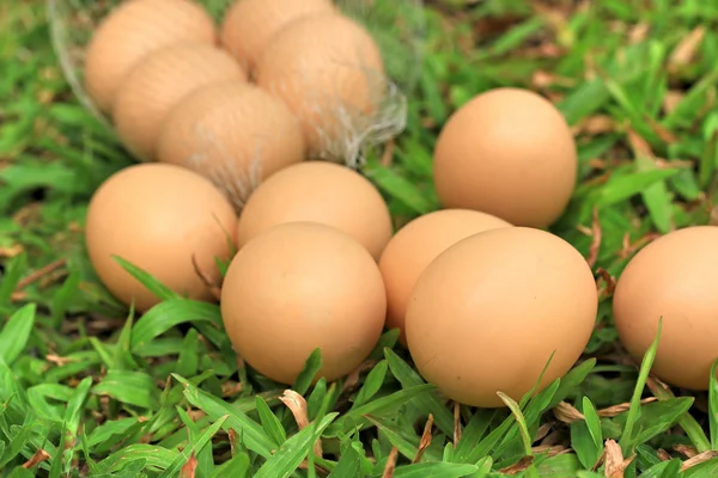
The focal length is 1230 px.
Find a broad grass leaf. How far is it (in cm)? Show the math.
Position in the image: (379, 406)
Opposite edges: (330, 428), (432, 385)
Apparent span = √((432 − 330)² + (428 − 385)²) = 111 px
True span ≈ 3.0 cm
Distance = focal length × true span ÷ apparent span = 1230 × 3.0 ÷ 111 = 33.2 cm
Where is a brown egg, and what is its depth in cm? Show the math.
Position in the image: (500, 313)
Opposite edges: (417, 366), (586, 263)
Apparent span = √((586 − 417)² + (366 − 263)²) = 198 px
True span ≈ 5.0 cm
Distance = focal length × true span ÷ apparent span = 1230 × 5.0 ÷ 198 = 31.1 cm
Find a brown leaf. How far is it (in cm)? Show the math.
Position in the image: (299, 414)
Opposite edges: (287, 388), (321, 455)
Apparent span = √((321 − 287)² + (455 − 388)²) = 75 px
True span ≈ 2.0 cm
Distance = focal length × true span ÷ apparent span = 1230 × 2.0 ÷ 75 = 32.8 cm
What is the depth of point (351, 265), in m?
0.333
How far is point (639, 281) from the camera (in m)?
0.334
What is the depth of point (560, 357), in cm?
31.6
